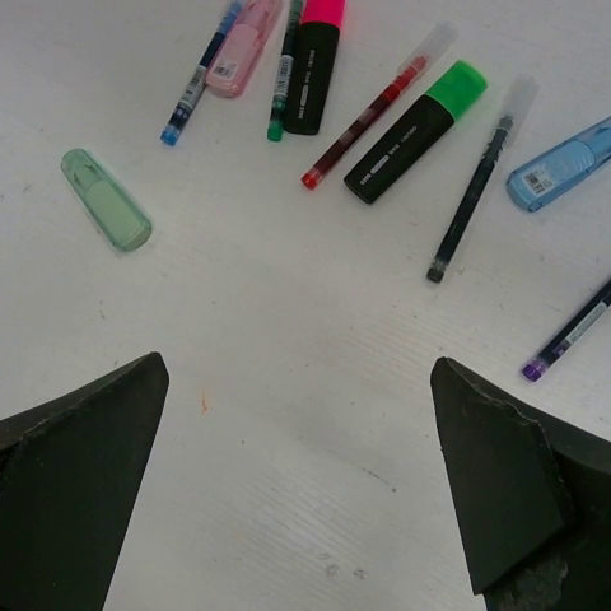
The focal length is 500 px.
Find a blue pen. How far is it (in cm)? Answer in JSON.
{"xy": [189, 101], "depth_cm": 33.4}
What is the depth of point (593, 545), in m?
0.064
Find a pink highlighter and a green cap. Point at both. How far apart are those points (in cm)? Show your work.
Pink highlighter: at (232, 69), depth ~ 32.8 cm
Green cap: at (461, 85), depth ~ 30.2 cm
Offset in the image plane ~ 14.6 cm
Depth offset = 32.8 - 30.2 = 2.6 cm
Distance = sqrt(offset in the image plane**2 + depth offset**2) = sqrt(14.6**2 + 2.6**2) = 14.8 cm
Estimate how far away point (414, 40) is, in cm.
32.9
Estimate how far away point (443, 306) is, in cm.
29.2
